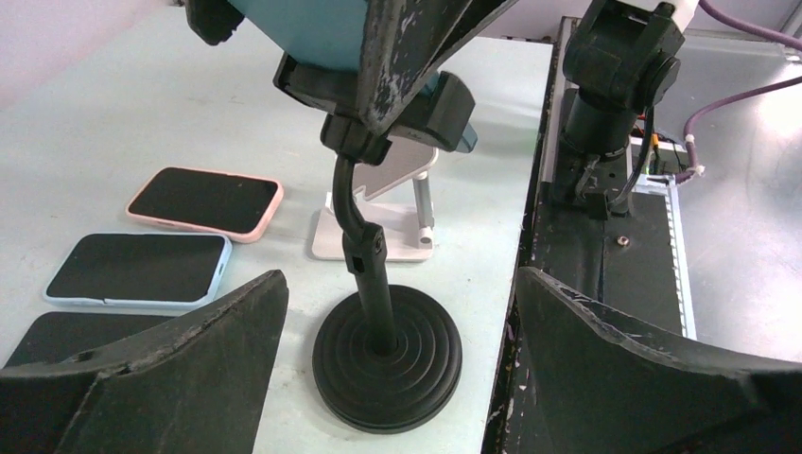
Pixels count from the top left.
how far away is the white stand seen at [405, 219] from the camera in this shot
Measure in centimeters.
39.4 centimeters
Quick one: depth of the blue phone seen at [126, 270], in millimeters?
361 millimeters
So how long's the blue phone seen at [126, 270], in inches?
6.0 inches
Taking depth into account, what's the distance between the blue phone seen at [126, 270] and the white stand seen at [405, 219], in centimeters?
25.6 centimeters
